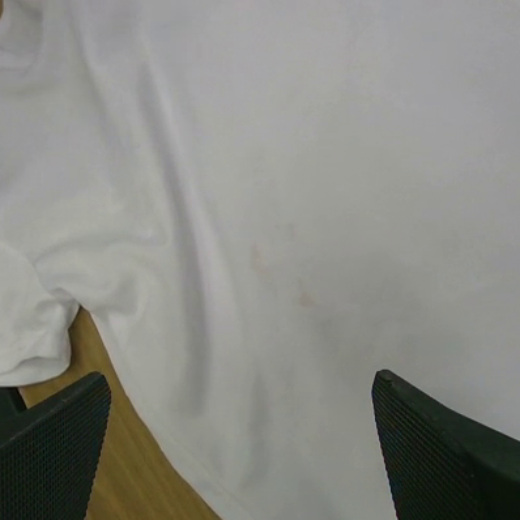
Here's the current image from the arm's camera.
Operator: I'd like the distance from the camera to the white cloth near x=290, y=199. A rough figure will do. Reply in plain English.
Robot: Looks like 29 centimeters.
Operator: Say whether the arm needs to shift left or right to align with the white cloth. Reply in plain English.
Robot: I'm going with right.
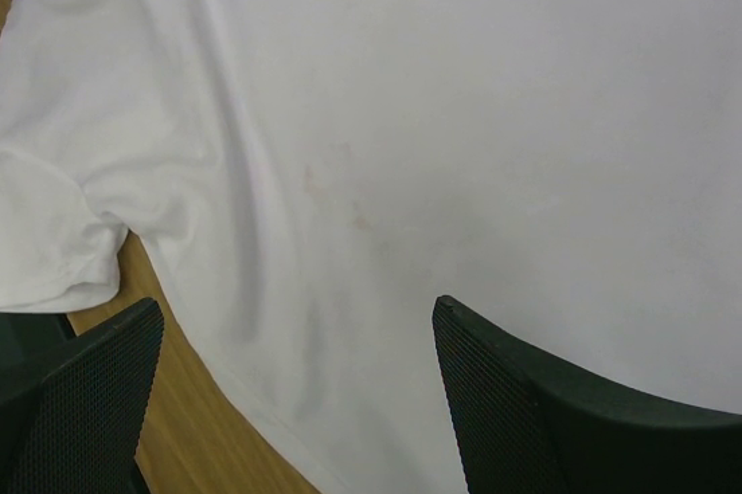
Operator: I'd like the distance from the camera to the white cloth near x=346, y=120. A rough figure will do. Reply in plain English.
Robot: Looks like 29 centimeters.
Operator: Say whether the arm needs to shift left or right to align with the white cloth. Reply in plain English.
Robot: I'm going with right.
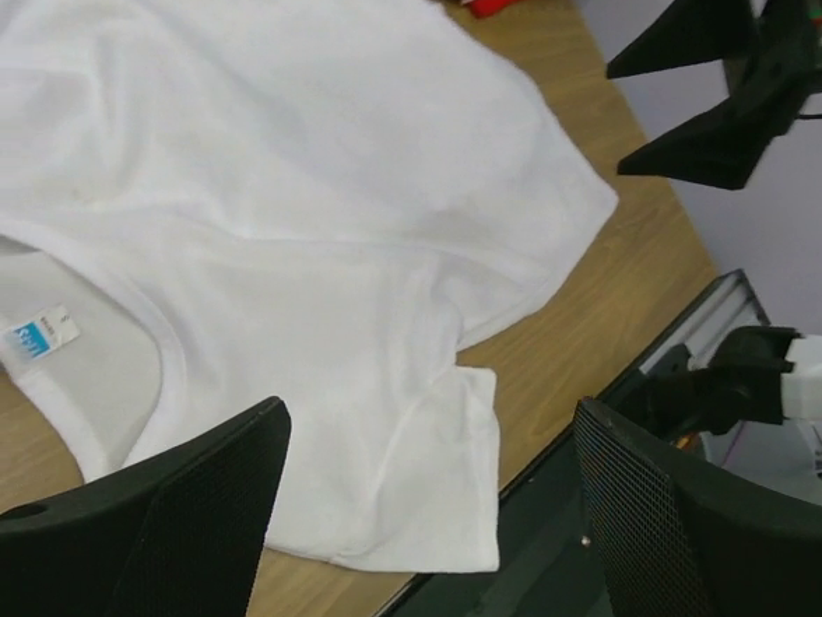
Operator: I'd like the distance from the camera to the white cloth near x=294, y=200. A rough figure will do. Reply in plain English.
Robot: Looks like 41 centimeters.
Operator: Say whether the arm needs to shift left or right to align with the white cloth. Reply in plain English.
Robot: I'm going with left.
